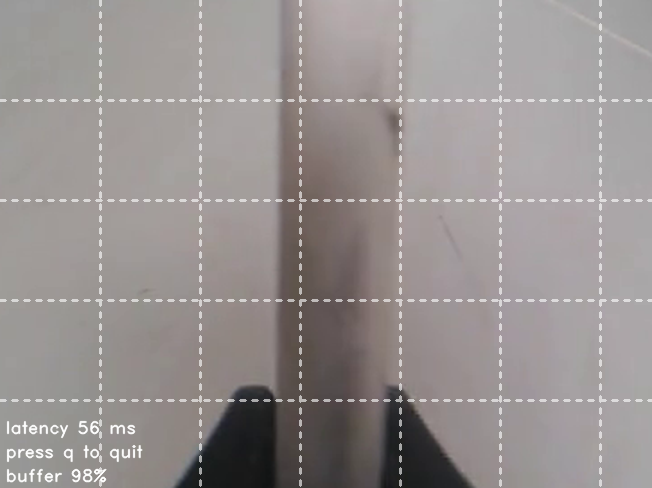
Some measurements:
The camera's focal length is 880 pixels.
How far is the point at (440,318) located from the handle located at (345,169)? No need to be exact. 27 cm
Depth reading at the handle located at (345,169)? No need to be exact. 7 cm
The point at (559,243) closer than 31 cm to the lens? no
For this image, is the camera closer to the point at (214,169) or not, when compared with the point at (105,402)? no
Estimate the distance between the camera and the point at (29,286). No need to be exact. 27 cm
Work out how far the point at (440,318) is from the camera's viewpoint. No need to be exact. 34 cm
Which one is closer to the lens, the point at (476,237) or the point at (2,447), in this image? the point at (2,447)
